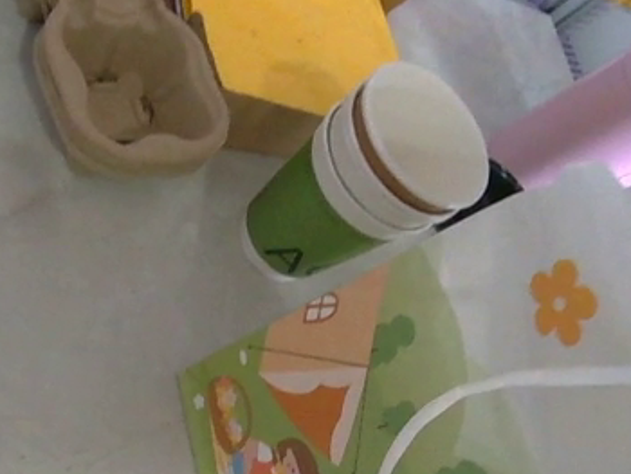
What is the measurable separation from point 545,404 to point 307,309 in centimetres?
11.8

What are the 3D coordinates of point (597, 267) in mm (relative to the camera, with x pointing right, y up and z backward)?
(79, -9, -215)

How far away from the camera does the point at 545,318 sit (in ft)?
0.753

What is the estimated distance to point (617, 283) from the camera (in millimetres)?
209

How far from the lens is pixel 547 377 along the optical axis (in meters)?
0.203

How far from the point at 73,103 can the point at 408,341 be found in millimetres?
214

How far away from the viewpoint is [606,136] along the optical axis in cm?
62.5

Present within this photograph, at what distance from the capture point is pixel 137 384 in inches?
15.04

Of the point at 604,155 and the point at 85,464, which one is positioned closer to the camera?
the point at 85,464

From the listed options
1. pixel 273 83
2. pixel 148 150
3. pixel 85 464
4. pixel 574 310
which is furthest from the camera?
pixel 273 83

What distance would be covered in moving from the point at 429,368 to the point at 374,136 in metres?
0.141

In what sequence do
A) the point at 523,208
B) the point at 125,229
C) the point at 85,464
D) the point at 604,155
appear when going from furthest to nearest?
1. the point at 604,155
2. the point at 125,229
3. the point at 85,464
4. the point at 523,208

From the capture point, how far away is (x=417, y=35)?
719mm

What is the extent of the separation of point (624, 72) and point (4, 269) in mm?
503

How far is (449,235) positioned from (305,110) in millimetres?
236

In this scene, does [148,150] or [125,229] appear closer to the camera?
[148,150]

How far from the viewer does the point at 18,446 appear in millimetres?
328

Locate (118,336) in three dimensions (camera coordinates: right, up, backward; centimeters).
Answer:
(-11.1, -5.6, -38.7)

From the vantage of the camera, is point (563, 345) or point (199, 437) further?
point (199, 437)

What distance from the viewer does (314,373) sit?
12.29 inches

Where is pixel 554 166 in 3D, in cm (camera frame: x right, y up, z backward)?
(20.4, 6.0, -65.8)

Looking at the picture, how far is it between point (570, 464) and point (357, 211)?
0.638 ft

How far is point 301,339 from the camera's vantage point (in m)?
0.320
